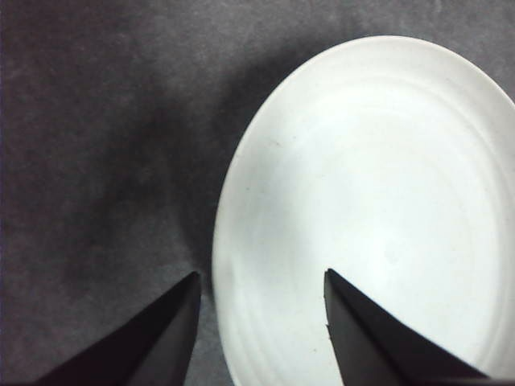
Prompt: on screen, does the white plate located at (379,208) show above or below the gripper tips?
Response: Above.

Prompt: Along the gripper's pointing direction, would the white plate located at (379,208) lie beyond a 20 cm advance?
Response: No.

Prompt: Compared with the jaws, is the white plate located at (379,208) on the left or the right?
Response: Right.

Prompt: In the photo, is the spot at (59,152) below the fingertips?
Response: No.

